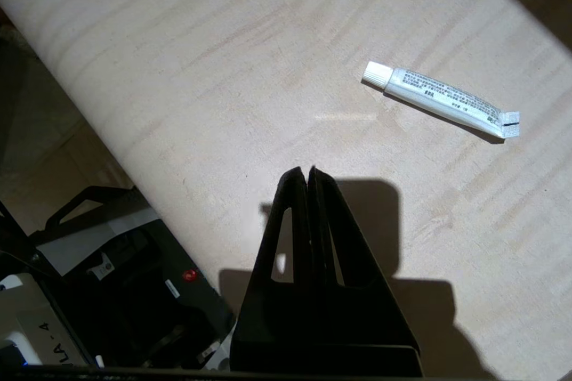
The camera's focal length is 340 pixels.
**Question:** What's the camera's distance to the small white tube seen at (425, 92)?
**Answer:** About 6 in.

